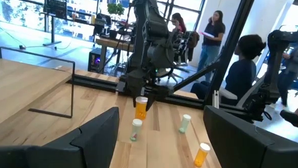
Q: From the viewpoint of this shot, is the small orange bottle @ [140, 109] under 300 mm away? Write 1 for yes and 0 for no.
A: 0
Q: What's the depth to the table @ [96, 107]?
A: 590 mm
Q: Less than 100 mm between the lens and the spot at [226, 166]? Write 1 for yes and 0 for no.
A: 1
Q: Find the distance between the spot at [44, 7] and the camera.
A: 3575 mm
Q: Along the optical axis, what's the offset from the spot at [138, 103] to the spot at [166, 103]?
A: 223 mm
Q: Which one is more in the foreground, the spot at [101, 57] or the spot at [167, 45]?
A: the spot at [167, 45]
